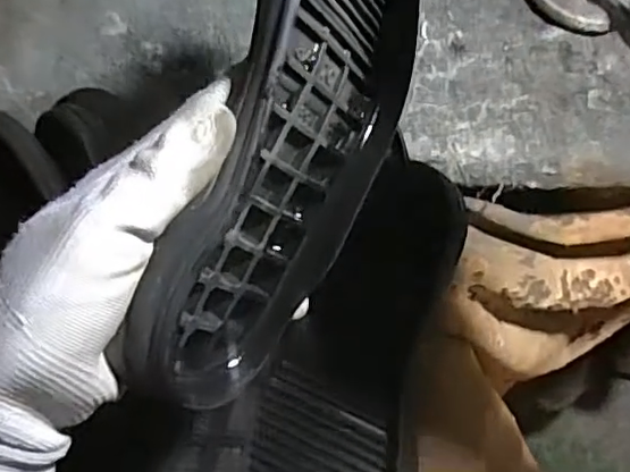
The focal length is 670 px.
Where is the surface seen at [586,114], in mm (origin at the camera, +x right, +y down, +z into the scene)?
(199, -91, 485)

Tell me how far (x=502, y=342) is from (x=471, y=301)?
42 mm

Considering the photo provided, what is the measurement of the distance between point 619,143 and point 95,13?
40.5 centimetres

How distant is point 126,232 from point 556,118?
37.0 cm

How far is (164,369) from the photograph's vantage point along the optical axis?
0.23 meters

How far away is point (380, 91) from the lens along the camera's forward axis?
28.8 cm

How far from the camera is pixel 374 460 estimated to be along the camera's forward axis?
1.367 ft

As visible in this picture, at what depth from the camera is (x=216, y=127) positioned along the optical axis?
0.22m

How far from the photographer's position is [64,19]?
0.50 m

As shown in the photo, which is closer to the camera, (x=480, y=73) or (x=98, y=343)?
(x=98, y=343)

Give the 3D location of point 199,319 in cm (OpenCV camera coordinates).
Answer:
(-4.3, 3.0, 25.6)

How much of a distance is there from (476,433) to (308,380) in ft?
0.39

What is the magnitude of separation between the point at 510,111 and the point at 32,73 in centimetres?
35.4

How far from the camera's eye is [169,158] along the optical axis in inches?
8.47

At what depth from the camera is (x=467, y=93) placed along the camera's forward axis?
48.1cm

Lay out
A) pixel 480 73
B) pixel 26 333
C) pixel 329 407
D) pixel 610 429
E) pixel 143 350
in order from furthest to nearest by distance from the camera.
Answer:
1. pixel 610 429
2. pixel 480 73
3. pixel 329 407
4. pixel 143 350
5. pixel 26 333

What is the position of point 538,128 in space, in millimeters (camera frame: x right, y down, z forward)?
(160, -78, 474)

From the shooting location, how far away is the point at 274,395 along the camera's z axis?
1.373 ft

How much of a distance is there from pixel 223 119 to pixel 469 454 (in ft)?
1.02

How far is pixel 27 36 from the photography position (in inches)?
19.59

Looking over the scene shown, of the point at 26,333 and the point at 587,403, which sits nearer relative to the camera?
the point at 26,333

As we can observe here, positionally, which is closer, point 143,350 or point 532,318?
point 143,350

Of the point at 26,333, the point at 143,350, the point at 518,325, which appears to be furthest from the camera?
the point at 518,325
